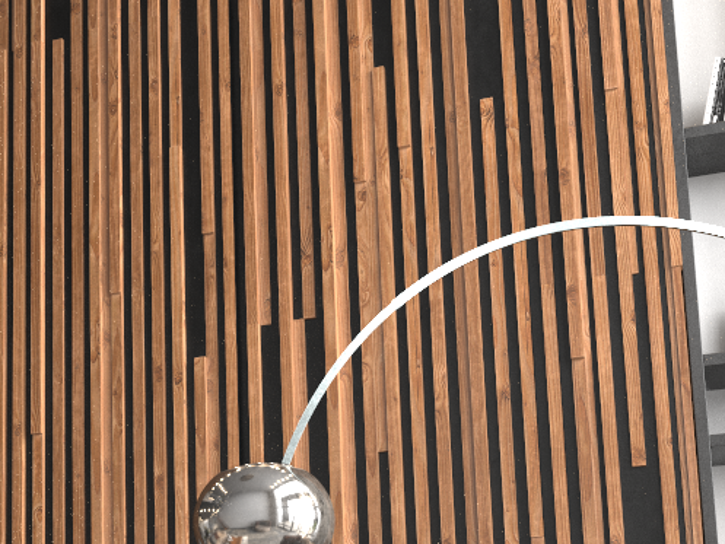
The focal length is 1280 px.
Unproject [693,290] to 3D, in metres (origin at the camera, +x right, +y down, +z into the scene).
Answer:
(1.12, 0.08, 4.56)

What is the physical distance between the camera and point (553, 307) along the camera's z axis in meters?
4.49

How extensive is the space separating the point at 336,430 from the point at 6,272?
5.13ft

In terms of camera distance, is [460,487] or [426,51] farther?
[426,51]

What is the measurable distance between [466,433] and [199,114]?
1670 millimetres

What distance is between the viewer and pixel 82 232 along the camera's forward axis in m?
5.07

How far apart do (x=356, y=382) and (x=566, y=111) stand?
1163 mm

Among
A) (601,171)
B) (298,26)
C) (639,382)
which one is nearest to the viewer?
(639,382)

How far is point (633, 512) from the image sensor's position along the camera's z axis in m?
4.20

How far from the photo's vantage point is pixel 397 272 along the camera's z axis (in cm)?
470

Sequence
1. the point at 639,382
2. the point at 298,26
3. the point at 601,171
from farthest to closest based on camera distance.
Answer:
the point at 298,26 > the point at 601,171 > the point at 639,382

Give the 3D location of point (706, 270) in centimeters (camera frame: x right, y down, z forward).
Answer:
(125, 1, 493)

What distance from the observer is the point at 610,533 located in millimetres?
4171

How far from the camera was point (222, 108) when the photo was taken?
5068 mm

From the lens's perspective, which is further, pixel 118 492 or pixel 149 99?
pixel 149 99

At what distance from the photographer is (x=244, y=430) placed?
4634 millimetres

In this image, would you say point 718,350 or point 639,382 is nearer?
point 639,382

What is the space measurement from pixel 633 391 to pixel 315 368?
1.11 meters

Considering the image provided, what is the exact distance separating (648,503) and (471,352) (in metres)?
0.79

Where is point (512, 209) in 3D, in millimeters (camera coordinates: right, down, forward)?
(514, -203, 4647)

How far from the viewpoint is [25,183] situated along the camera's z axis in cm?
522

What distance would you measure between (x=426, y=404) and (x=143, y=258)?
1274 mm

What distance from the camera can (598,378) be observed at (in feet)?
14.4
